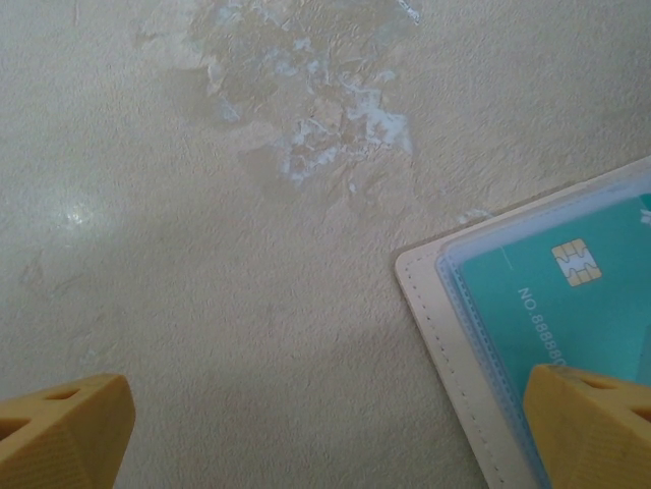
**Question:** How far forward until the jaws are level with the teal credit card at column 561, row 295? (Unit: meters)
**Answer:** 0.017m

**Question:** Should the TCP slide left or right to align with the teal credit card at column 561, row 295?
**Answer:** right

